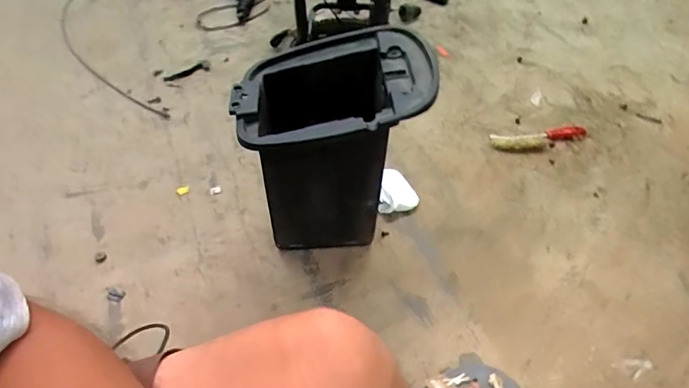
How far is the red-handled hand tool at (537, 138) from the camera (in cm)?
109.1
